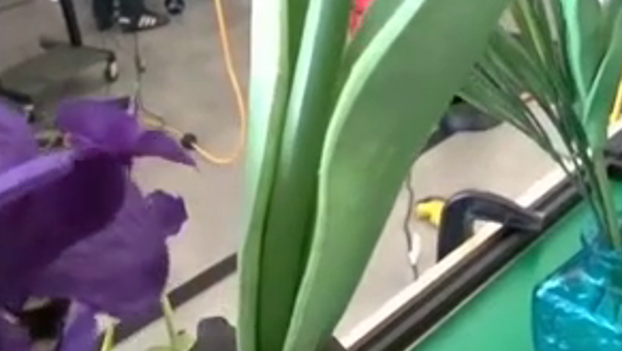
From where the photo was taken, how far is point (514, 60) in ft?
1.19

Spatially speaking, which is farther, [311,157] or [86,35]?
[86,35]

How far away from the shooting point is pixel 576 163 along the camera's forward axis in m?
0.39

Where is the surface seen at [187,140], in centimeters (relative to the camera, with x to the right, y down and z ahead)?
(-49.6, -13.8, 272.0)

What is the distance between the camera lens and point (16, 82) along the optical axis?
10.758 ft

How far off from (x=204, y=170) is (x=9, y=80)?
140.3cm

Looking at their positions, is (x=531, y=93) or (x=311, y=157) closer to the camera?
(x=311, y=157)

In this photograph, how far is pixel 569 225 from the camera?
63.3 centimetres

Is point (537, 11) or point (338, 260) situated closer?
point (338, 260)

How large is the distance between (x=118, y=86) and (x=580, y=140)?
122.70 inches

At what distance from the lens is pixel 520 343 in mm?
519

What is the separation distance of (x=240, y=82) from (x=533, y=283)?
268.5 cm

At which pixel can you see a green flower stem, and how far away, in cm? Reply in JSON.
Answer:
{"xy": [351, 118], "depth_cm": 8.4}

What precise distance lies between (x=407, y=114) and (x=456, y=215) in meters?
0.56

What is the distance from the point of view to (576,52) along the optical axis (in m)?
0.36

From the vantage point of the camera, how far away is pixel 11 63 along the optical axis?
11.378ft

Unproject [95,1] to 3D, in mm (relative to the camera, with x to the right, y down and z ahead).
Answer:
(-1198, -966, 3765)

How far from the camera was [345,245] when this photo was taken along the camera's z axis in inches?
3.41
